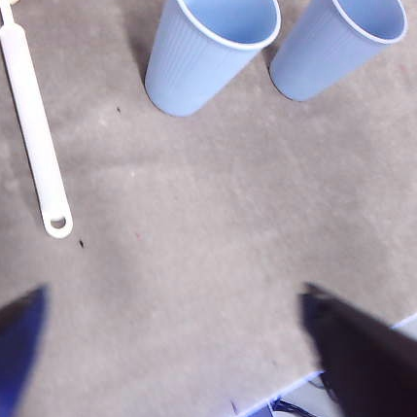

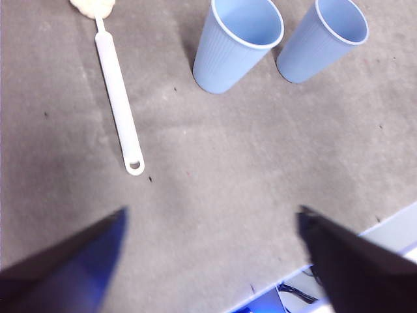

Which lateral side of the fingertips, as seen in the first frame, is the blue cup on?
right
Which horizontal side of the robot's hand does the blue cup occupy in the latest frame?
right
